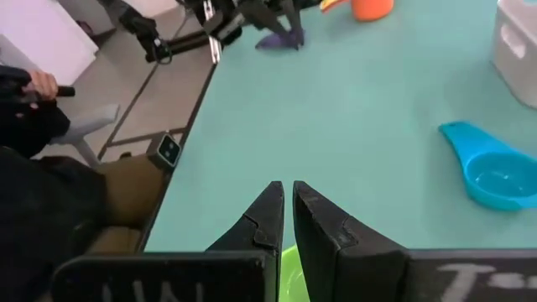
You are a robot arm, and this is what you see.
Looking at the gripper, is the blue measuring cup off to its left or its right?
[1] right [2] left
[1] right
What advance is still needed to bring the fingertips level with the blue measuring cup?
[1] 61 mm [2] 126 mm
[2] 126 mm
